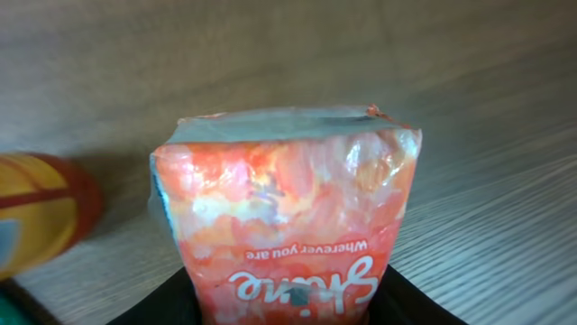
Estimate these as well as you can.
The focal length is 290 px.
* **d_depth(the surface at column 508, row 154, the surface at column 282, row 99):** 4.9 centimeters
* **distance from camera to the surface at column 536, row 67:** 29.5 centimeters
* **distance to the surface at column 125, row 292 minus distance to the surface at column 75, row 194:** 4.4 centimeters
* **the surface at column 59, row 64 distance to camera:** 19.8 centimeters
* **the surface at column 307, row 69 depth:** 23.9 centimeters
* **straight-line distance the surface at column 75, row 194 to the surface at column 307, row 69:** 18.0 centimeters
